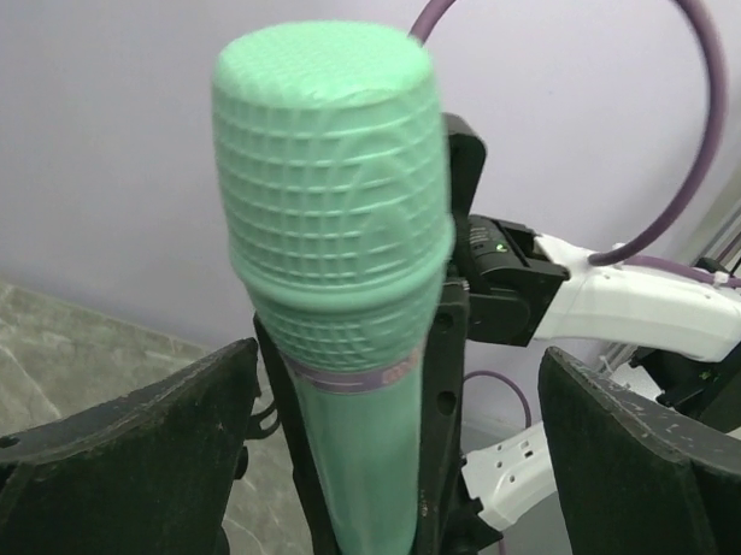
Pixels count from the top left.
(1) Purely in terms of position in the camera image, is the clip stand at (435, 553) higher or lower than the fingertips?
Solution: Lower.
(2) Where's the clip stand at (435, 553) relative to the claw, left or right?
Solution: Right.
